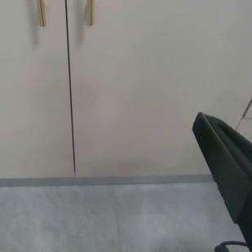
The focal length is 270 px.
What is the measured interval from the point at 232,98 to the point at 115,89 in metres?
0.27

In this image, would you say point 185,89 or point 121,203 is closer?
point 185,89

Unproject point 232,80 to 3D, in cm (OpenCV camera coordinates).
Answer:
(22.4, -9.8, 61.6)

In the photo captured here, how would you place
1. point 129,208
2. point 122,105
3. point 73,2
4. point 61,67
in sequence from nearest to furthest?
point 73,2 < point 61,67 < point 122,105 < point 129,208

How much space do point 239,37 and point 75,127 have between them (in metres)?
0.39

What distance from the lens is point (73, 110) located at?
0.61 meters

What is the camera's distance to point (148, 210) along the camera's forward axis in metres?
0.86

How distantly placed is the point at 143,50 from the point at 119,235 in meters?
0.54

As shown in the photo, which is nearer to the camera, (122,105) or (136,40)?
(136,40)

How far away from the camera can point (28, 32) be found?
1.548 ft

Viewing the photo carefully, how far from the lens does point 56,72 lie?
1.760 ft

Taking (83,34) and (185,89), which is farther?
(185,89)

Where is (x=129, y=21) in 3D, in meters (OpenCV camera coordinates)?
(0.004, -0.189, 0.491)

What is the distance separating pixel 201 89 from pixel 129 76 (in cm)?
16.6

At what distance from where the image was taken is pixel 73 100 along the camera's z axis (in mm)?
593

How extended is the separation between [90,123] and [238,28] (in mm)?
357

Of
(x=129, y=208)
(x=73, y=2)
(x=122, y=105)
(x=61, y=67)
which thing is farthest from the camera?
(x=129, y=208)

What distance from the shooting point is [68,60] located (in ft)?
1.72

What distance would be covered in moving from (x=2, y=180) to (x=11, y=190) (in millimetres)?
46

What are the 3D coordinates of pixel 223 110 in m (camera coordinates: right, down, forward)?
(0.226, -0.036, 0.674)

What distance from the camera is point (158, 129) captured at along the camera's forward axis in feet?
2.27

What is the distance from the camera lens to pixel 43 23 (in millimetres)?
461

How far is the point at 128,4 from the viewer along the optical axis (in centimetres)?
47.2
